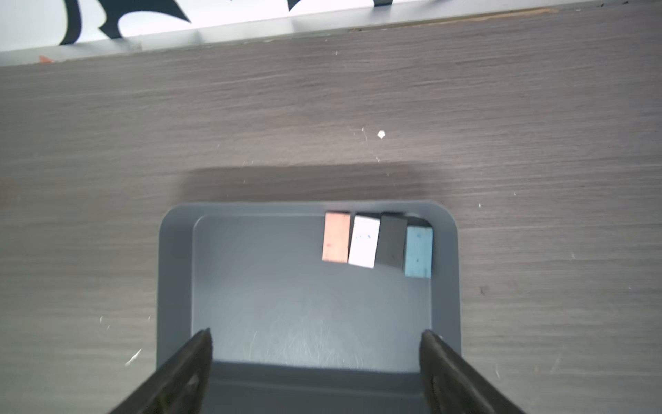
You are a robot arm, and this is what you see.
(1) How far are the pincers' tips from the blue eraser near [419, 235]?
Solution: The blue eraser near [419, 235] is 160 millimeters away.
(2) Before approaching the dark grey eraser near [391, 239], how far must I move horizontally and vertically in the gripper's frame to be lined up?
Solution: Aligning the claw with the dark grey eraser near [391, 239] in the tool frame takes 66 millimeters right and 37 millimeters down.
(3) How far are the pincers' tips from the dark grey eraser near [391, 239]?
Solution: The dark grey eraser near [391, 239] is 146 millimeters away.
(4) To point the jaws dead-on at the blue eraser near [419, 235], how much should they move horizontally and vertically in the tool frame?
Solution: In the tool frame, pointing the fingers straight at the blue eraser near [419, 235] calls for a shift of 92 millimeters right and 33 millimeters down.
